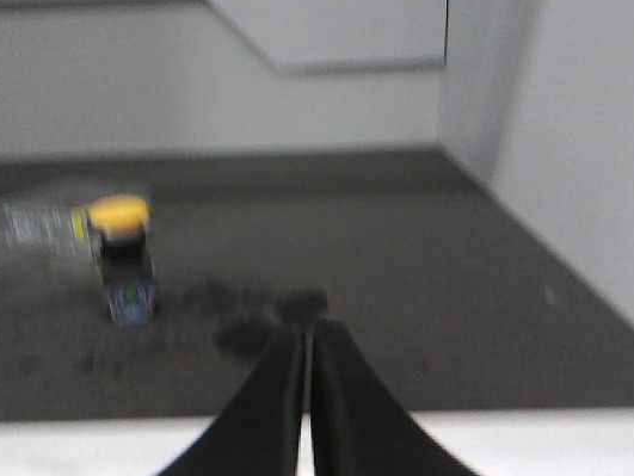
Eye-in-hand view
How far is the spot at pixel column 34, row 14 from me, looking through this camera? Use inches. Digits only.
35.7
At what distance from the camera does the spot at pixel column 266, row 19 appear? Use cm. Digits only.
89.0
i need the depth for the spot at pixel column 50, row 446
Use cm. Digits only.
26.3
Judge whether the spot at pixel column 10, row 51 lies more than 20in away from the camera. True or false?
True.
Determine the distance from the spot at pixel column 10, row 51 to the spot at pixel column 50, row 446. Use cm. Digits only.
85.1
